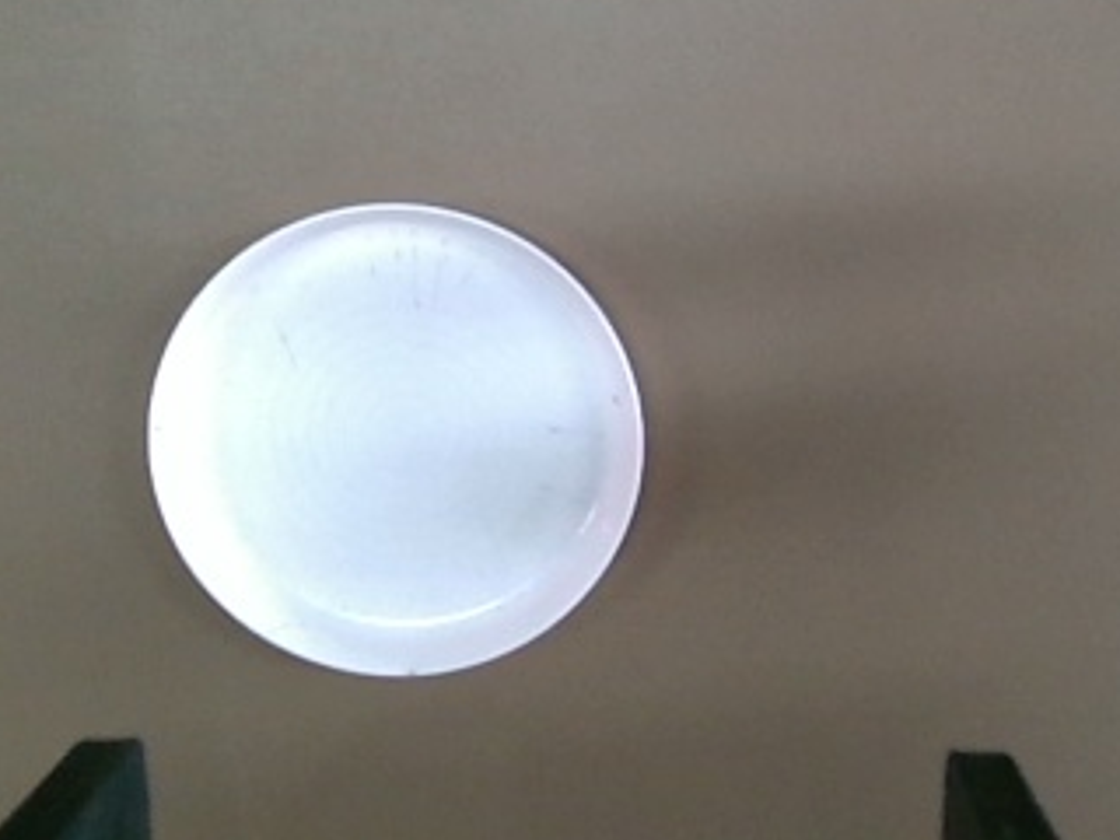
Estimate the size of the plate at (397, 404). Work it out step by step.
Real size: about 18.6 cm
Opposite edges: (148, 439), (642, 439)
Size in the image = 642 - 148 = 494 px
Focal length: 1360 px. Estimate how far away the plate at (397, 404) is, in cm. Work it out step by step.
Depth = focal length * real size / size in the image = 1360 * 18.6 / 494 = 51.2 cm
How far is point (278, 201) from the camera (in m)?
0.510
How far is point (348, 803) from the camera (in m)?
0.554
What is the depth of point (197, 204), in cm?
50.8
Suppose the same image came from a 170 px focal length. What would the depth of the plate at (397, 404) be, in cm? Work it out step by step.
Depth = focal length * real size / size in the image = 170 * 18.6 / 494 = 6.4 cm
